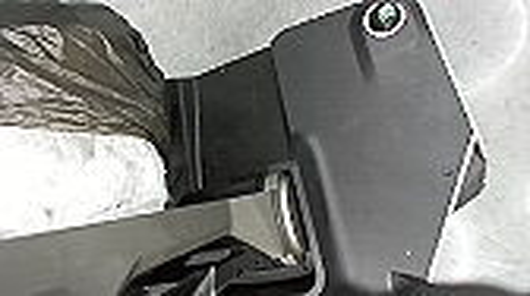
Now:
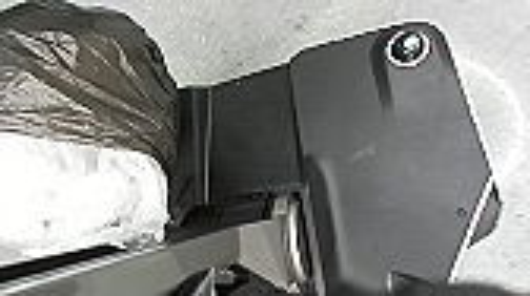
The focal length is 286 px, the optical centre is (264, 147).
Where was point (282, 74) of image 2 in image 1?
[264, 57]
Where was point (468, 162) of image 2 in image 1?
[450, 123]
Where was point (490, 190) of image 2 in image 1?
[473, 149]
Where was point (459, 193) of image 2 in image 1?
[443, 155]
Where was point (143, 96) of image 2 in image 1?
[132, 84]
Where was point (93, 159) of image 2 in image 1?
[89, 149]
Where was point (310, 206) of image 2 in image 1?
[301, 180]
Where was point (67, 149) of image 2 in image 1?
[64, 140]
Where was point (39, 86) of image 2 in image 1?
[30, 79]
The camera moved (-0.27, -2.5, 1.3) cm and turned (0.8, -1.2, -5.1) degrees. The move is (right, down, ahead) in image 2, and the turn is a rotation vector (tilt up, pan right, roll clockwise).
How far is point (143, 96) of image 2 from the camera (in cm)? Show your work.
Same point in image 1: (132, 84)
Lens distortion: small
Corrected for the turn = (132, 84) rotated by (-0.8, 1.2, 5.1) degrees = (145, 78)
Shift in y = 78 - 96 = -18 px
Pixels from centre = 78 - 147 = -69 px
Depth = (focal length * move down - pixels from centre * move ahead) / shift = (286 * (-2.5) - (-69) * 1.3) / (-18) = (-715 - (-89.7)) / (-18) = -625.3 / (-18) = 34.7 cm
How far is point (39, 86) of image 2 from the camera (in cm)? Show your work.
Same point in image 1: (30, 79)
Lens distortion: small
Corrected for the turn = (30, 79) rotated by (-0.8, 1.2, 5.1) degrees = (47, 64)
Shift in y = 64 - 86 = -22 px
Pixels from centre = 64 - 147 = -83 px
Depth = (focal length * move down - pixels from centre * move ahead) / shift = (286 * (-2.5) - (-83) * 1.3) / (-22) = (-715 - (-107.9)) / (-22) = -607.1 / (-22) = 27.6 cm
